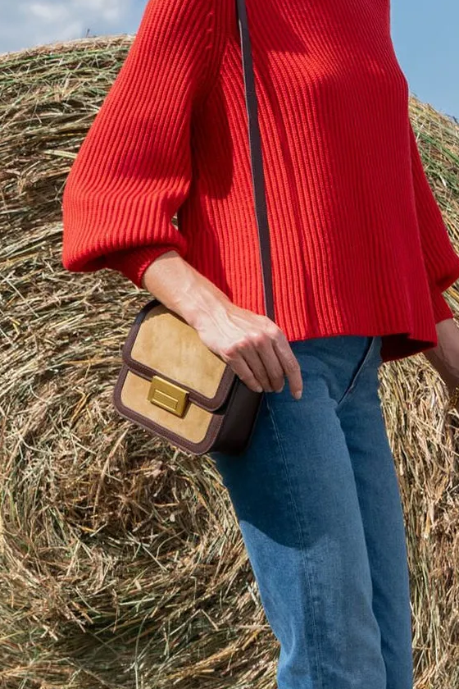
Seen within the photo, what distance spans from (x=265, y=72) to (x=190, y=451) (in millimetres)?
535

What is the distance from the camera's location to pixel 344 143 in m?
2.05

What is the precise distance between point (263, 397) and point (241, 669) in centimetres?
146

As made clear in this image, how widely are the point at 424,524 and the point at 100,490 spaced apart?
2.57ft

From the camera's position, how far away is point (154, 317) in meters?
2.02

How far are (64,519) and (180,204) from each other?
1489mm

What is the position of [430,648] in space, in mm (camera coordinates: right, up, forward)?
(392, -593, 2820)

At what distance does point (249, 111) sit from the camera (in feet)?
6.56

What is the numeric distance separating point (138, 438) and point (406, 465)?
66cm

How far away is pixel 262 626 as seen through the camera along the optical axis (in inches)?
127

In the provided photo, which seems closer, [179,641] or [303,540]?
[303,540]

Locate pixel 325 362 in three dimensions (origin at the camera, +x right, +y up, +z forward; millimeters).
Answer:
(132, -25, 2000)

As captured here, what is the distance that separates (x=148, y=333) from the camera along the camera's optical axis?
2.02 metres

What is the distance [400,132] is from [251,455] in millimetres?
573

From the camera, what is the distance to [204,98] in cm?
202

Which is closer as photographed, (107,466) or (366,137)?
(366,137)

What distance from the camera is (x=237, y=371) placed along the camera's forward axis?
187 centimetres

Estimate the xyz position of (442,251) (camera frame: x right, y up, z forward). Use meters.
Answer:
(0.36, 0.16, 2.46)

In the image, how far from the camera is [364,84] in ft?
6.90

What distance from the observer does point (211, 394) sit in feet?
6.27

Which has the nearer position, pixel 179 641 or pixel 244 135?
pixel 244 135
